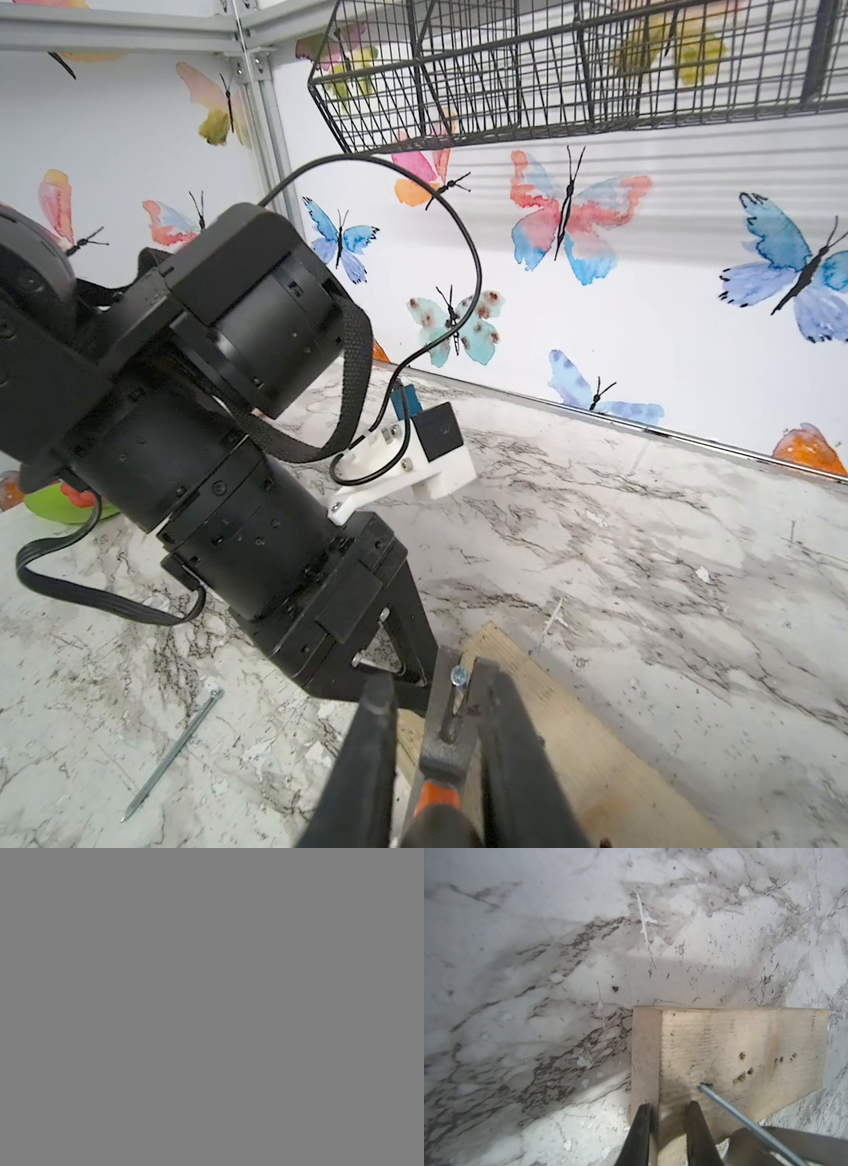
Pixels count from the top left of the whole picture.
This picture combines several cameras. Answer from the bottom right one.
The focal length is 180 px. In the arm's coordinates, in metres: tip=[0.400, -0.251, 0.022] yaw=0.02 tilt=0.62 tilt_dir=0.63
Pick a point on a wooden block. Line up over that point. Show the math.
Wooden block: pixel (735, 1045)
Where the gripper would land: (648, 1095)
Error right in the image ≈ 0.038 m
Error up in the image ≈ 0.031 m
Image right, in the arm's axes = (cos(yaw), sin(yaw)) = (cos(0.02), sin(0.02)) = (1.000, 0.020)
Image up, in the arm's axes = (-sin(yaw), cos(yaw)) = (-0.020, 1.000)
Move = error right * image right + error up * image up = 0.038 * (1.000, 0.020) + 0.031 * (-0.020, 1.000) = (0.037, 0.032) m
Target = tip + move = (0.400, -0.251) + (0.037, 0.032) = (0.437, -0.219) m
Distance to move = sqrt(0.037^2 + 0.032^2) = 0.049 m
Lined up to begin with (within 0.02 m)? 0.049 >= 0.02, so no
